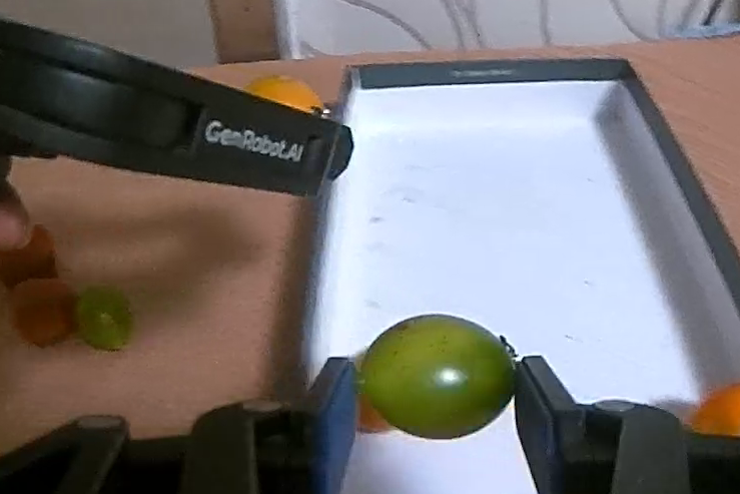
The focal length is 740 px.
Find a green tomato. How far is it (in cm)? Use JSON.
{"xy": [433, 374], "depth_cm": 13.7}
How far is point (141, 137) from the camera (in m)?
0.122
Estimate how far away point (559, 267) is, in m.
0.344
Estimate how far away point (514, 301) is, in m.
0.325
